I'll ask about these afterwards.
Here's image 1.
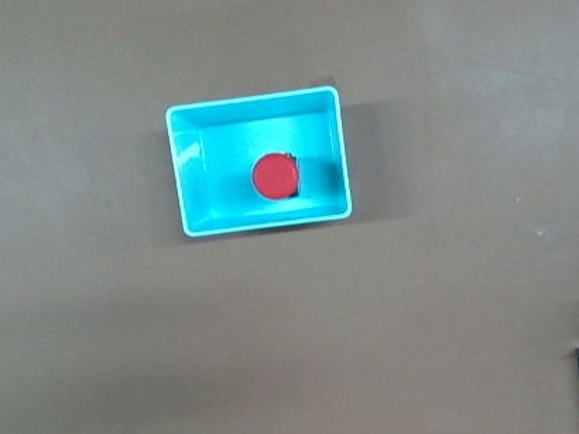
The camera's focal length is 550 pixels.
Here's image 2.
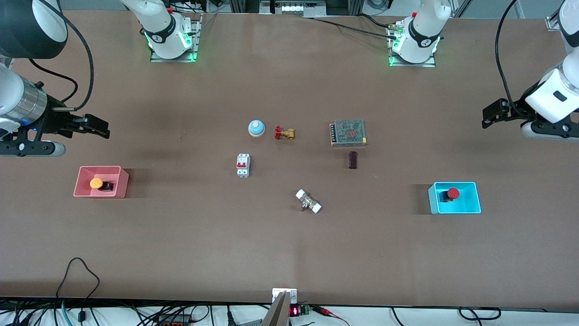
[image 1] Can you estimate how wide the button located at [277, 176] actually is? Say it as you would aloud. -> Four centimetres
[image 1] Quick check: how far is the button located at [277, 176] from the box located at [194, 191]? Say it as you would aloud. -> Nine centimetres
